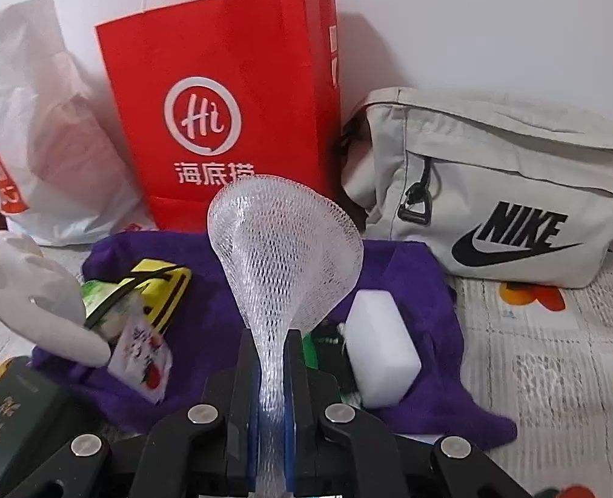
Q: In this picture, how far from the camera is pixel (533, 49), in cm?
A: 33.8
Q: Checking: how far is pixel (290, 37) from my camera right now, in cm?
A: 28.0
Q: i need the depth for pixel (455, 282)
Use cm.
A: 37.5
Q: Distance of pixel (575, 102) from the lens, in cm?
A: 36.0
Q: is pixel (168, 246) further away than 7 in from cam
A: yes
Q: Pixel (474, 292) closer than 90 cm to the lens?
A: yes
